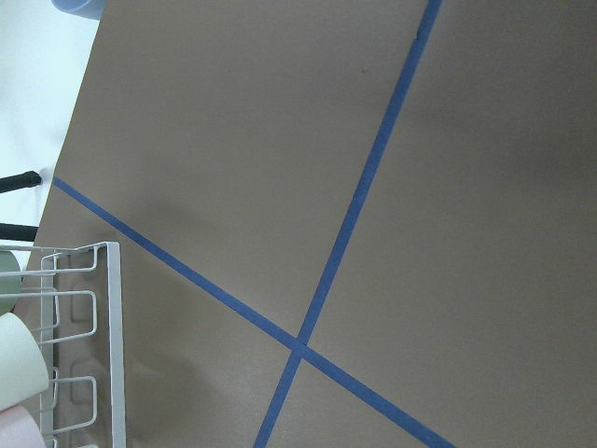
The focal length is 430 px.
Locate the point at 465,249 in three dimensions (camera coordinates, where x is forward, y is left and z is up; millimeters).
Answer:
(265, -101, -14)

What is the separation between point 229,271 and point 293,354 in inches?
3.54

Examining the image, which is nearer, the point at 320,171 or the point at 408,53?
the point at 408,53

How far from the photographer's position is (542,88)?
0.25 meters

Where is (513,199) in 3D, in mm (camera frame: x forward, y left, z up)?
(253, -125, 16)

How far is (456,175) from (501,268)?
0.204 ft

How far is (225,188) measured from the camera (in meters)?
0.38

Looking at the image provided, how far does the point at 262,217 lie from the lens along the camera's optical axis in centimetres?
35.2

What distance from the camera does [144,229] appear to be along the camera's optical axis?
0.43 m

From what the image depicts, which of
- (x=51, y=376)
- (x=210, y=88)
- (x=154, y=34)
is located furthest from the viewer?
(x=51, y=376)

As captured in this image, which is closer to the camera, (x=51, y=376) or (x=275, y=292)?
(x=275, y=292)

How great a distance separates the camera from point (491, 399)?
250mm

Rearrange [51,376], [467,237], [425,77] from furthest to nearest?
1. [51,376]
2. [425,77]
3. [467,237]

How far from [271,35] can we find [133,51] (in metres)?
0.19

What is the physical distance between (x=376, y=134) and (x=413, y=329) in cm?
13.4

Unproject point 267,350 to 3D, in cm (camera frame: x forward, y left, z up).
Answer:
(33.8, 2.5, -9.6)

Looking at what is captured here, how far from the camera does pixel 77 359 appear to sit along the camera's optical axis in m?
0.47

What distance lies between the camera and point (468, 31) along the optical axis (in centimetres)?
27.5

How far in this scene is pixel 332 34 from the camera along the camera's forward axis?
1.085 ft

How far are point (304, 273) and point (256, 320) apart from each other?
58 millimetres

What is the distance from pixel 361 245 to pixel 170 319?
20.2cm

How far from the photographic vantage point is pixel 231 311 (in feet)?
1.18

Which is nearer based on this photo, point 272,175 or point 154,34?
point 272,175
